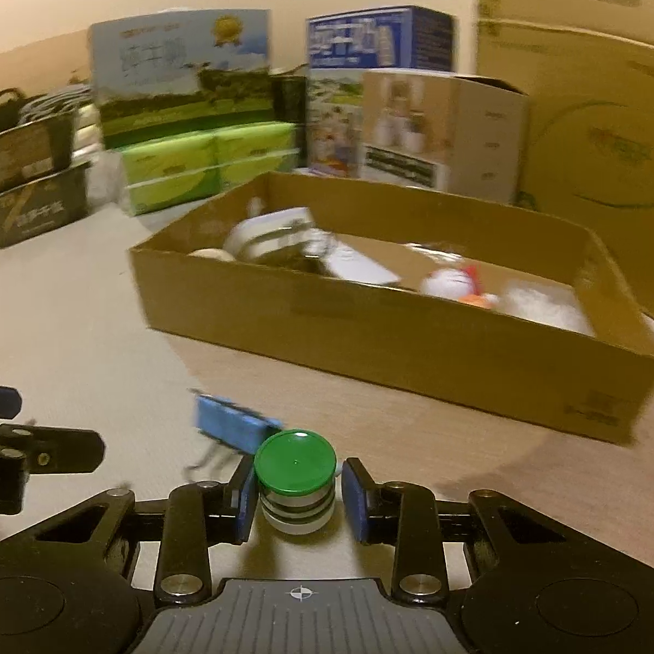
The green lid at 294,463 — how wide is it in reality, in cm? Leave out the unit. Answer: 2.7
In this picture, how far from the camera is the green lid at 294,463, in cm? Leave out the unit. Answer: 13.2
